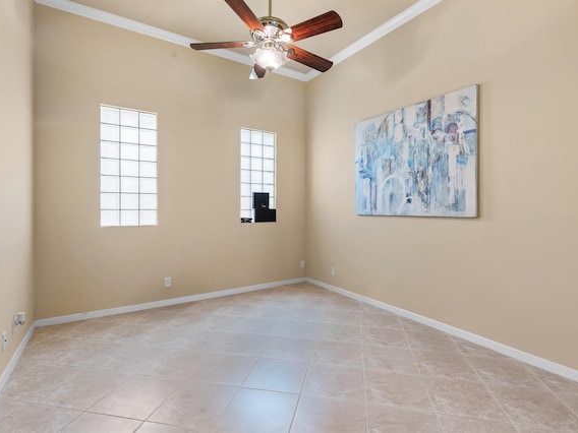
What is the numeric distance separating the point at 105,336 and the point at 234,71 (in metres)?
3.75

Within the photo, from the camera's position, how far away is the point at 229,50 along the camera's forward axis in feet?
14.0

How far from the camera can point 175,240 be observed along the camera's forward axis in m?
4.05

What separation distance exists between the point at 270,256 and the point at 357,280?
1.44 meters

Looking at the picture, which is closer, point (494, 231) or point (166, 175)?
point (494, 231)

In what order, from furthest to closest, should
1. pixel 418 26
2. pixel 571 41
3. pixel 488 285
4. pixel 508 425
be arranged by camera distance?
pixel 418 26, pixel 488 285, pixel 571 41, pixel 508 425

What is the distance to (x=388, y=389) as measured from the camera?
2.08 m

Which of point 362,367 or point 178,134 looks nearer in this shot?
point 362,367

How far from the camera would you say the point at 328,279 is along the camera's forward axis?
4.74 metres

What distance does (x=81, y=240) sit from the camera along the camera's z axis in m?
3.47

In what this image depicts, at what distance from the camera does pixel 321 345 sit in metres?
2.80

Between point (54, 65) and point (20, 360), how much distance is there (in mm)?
2925

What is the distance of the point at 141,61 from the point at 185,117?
794 mm

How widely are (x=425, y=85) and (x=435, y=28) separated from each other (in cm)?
57

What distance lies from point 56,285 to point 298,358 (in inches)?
109

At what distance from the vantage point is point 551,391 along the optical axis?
6.62ft

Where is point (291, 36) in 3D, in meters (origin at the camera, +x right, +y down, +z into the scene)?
(0.02, -1.47, 2.45)

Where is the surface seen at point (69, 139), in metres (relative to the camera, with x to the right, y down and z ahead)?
(-2.41, -0.85, 3.39)

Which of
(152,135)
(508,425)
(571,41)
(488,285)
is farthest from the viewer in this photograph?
(152,135)

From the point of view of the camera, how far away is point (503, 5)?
8.32ft

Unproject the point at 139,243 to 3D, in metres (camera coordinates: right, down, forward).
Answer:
(-1.86, 0.34, 3.82)

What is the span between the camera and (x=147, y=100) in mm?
3834
